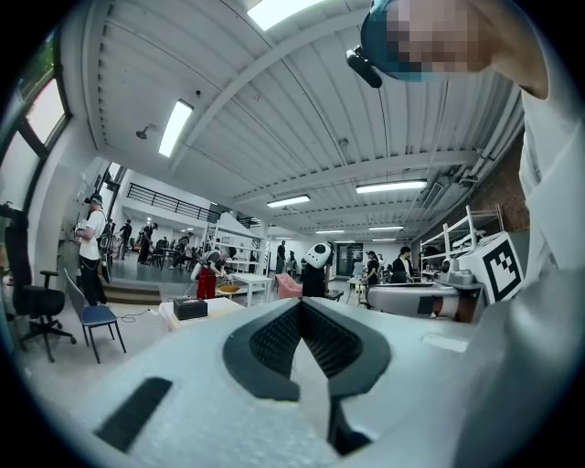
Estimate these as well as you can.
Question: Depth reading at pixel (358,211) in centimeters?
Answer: 377 cm

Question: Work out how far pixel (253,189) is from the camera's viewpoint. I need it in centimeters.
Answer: 333 cm

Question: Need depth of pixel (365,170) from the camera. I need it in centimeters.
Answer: 199 cm

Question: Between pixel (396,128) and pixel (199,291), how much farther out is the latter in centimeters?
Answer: 90 cm

